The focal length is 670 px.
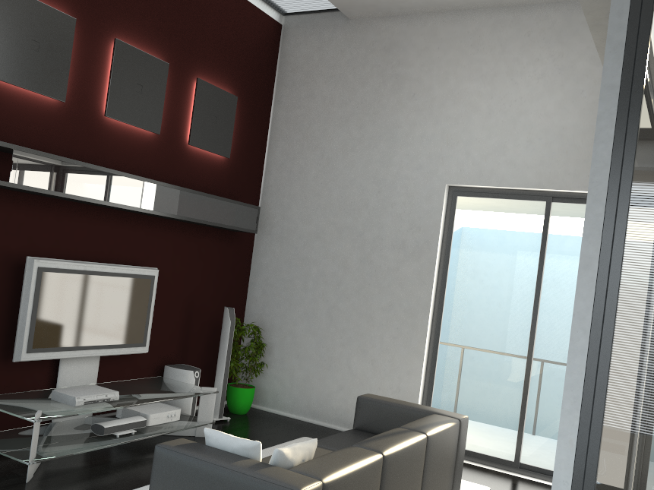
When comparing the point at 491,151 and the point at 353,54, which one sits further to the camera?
the point at 353,54

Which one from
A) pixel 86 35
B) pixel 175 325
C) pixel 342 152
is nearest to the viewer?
pixel 86 35

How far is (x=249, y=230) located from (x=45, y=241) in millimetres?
2412

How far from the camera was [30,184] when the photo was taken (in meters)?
4.86

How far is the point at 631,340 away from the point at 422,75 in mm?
5671

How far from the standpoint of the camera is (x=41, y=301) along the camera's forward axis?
5145 mm

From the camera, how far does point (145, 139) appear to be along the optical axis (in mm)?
6232

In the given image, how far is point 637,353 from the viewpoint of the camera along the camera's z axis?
5.99ft

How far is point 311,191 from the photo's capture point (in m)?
7.64

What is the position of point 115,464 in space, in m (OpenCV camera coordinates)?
(-1.62, 1.68, 5.09)

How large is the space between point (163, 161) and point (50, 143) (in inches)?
51.7

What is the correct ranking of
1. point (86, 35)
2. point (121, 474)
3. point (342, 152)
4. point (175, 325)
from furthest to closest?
point (342, 152) > point (175, 325) > point (86, 35) > point (121, 474)

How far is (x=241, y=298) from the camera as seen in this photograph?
7830 millimetres

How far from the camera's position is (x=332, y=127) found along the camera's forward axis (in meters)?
7.58

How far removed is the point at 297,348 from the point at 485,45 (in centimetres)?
376

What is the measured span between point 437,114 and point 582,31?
153 centimetres

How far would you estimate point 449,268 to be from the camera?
272 inches

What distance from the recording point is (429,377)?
6.89m

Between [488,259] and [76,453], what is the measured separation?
13.6 ft

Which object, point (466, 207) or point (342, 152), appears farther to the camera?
point (342, 152)

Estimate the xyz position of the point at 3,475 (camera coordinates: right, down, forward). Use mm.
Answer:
(-2220, 1584, 4531)

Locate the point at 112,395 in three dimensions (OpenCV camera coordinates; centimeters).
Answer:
(-170, 119, 528)

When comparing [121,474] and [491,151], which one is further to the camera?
[491,151]
